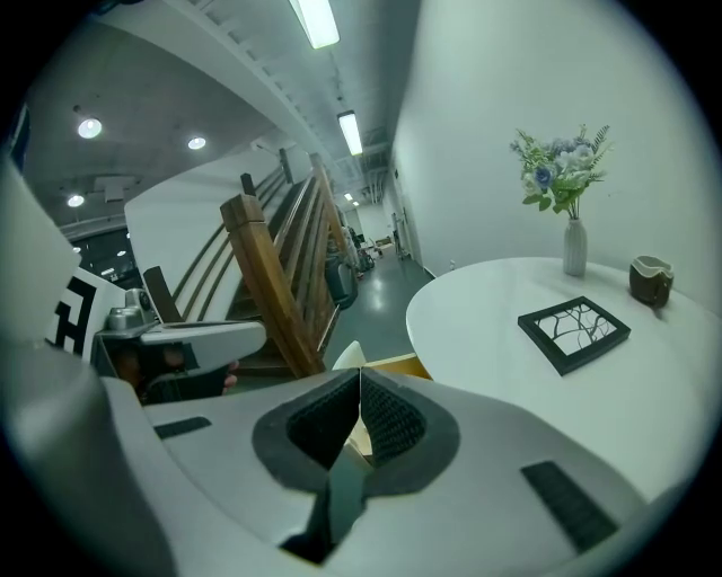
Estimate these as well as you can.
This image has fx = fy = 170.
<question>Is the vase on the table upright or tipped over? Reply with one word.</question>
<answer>Upright</answer>
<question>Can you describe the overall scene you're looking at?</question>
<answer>I'm looking past my gripper into an indoor space with a white rounded table on the right, holding a vase of flowers, a dark frame and a brown and white cup-like container. On the left is a wooden staircase with a thick post and railings. A long hallway with ceiling lights stretches away in the middle.</answer>
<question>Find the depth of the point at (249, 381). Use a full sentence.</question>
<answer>The distance from the camera to the point at (249, 381) is 1.31 metres.</answer>
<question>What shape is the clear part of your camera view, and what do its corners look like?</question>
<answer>Round fisheye view with black corners</answer>
